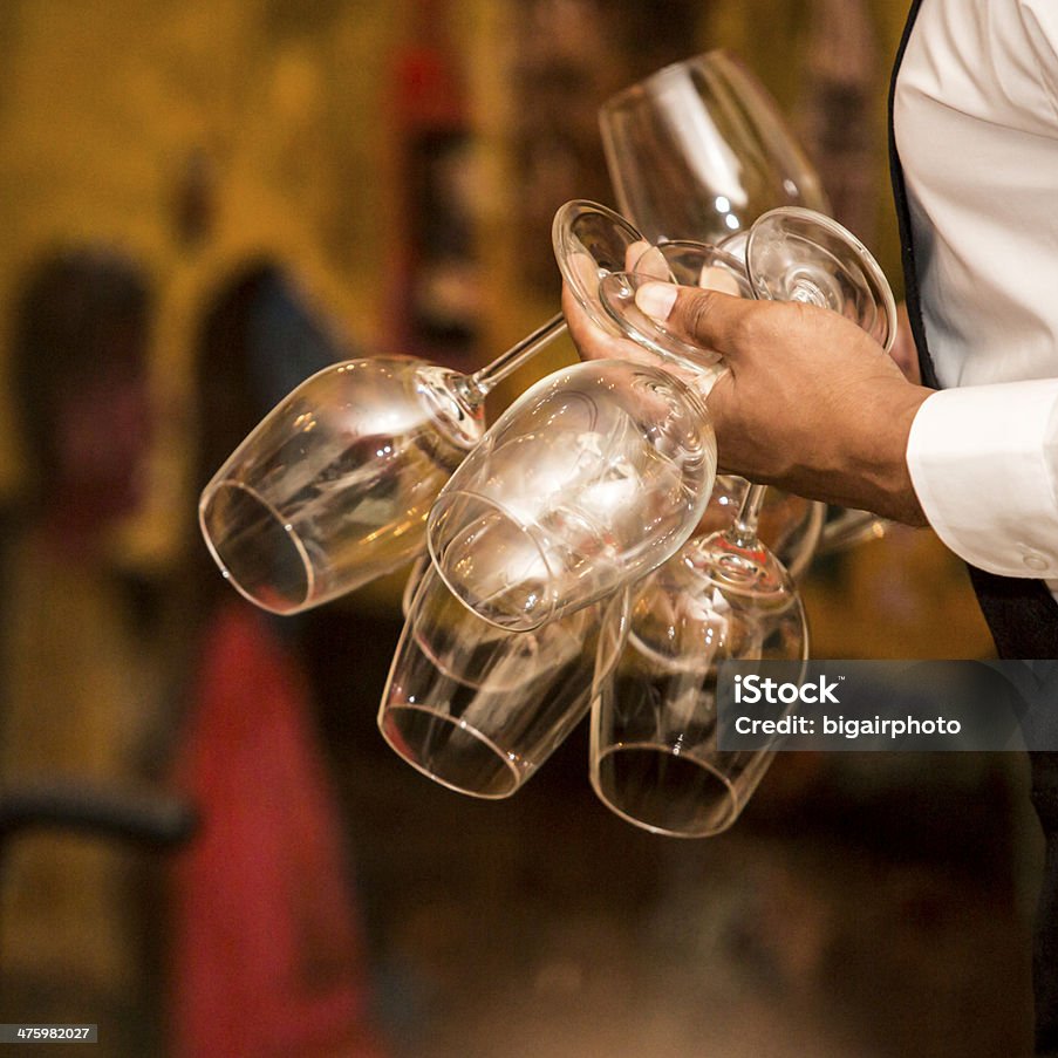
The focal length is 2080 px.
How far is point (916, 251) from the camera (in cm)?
88.6
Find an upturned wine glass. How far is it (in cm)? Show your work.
Location: (715, 181)
Edges: (668, 68), (862, 540)
Size in pixels = sqrt((862 - 668)**2 + (540 - 68)**2) = 510 px
Actual size ~ 23.3 cm
Distance from the camera = focal length * actual size / size in pixels = 2080 * 23.3 / 510 = 95.0 cm
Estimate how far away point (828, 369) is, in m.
0.738
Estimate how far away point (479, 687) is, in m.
0.748
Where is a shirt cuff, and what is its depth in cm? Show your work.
Location: (996, 482)
Edges: (950, 390), (1044, 577)
Size in pixels = sqrt((1044 - 950)**2 + (577 - 390)**2) = 209 px
Actual size ~ 7.5 cm
Distance from the camera = focal length * actual size / size in pixels = 2080 * 7.5 / 209 = 74.6 cm
